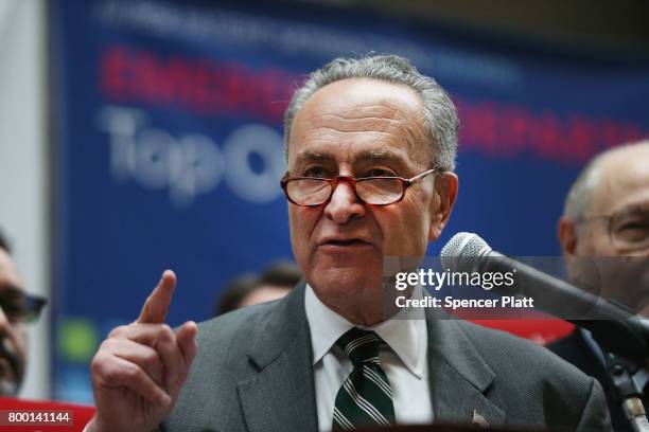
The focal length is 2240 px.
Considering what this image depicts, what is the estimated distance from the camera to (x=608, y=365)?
4270 millimetres

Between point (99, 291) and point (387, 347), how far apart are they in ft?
15.5

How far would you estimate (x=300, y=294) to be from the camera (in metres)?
5.04

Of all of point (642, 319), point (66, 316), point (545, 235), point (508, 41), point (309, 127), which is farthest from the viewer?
point (508, 41)

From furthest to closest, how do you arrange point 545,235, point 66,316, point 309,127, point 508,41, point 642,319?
point 508,41 → point 66,316 → point 545,235 → point 309,127 → point 642,319

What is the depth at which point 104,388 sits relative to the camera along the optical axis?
3918mm

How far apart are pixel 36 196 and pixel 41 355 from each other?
0.70 meters

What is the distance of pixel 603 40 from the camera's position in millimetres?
13437

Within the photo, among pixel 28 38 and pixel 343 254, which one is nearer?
pixel 343 254

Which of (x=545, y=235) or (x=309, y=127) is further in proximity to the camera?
(x=545, y=235)

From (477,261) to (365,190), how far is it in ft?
1.94

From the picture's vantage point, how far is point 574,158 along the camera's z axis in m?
11.9

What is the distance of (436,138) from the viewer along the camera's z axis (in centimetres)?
495

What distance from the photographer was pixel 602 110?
12641 mm

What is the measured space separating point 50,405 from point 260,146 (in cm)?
580

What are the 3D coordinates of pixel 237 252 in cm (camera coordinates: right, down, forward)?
(-40, 17, 1025)

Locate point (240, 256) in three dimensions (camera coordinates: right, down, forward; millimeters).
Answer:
(-386, 187, 10266)

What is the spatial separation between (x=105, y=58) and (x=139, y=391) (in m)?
5.71

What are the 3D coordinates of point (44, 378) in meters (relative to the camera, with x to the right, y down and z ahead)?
(-1.11, 0.65, 8.88)

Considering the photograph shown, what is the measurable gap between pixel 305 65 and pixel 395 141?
6.07 metres

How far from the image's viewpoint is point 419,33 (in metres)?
11.6

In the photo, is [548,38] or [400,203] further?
[548,38]

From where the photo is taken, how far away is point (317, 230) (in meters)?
4.63
